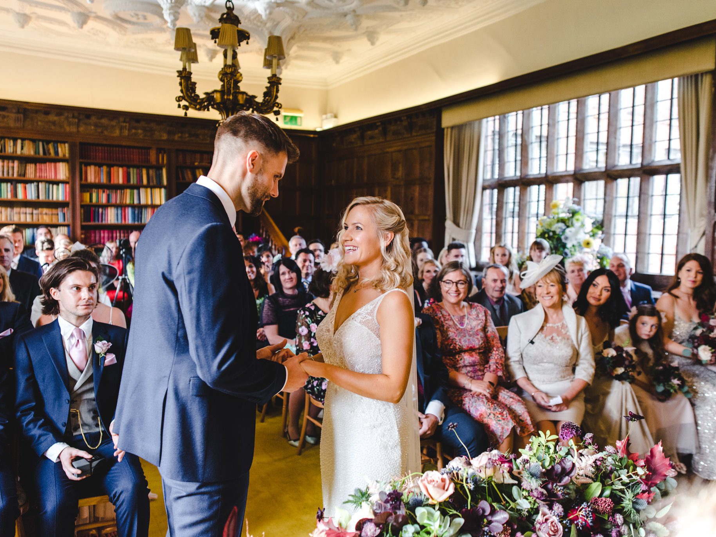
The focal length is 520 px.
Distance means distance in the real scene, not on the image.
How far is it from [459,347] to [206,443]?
7.36 feet

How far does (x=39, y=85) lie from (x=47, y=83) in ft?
0.42

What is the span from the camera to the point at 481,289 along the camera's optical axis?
553 centimetres

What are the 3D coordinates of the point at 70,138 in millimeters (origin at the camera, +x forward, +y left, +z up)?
(8549, 4725, 2145)

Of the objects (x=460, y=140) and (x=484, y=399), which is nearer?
(x=484, y=399)

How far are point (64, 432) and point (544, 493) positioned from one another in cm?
207

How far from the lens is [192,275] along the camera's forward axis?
1364 mm

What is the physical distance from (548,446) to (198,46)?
28.8 feet

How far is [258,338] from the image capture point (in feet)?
14.9

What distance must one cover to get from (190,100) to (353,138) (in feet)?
17.1

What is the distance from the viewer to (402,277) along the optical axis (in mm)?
1969

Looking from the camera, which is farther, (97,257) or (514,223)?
(514,223)

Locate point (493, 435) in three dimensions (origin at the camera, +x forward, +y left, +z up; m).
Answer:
(3.13, -0.81, -1.00)

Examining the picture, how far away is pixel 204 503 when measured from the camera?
58.6 inches

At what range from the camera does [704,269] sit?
402cm

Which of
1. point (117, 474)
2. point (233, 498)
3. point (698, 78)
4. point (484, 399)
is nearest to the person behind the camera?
point (233, 498)

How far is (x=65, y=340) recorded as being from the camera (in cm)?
241

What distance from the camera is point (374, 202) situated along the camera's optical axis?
1977 mm

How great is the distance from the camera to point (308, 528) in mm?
2914

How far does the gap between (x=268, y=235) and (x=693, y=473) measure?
7691 millimetres

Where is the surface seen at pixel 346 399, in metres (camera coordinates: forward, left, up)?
(2.01, 0.04, -0.51)

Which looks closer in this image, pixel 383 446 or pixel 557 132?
pixel 383 446

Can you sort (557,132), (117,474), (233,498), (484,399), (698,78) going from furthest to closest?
(557,132), (698,78), (484,399), (117,474), (233,498)
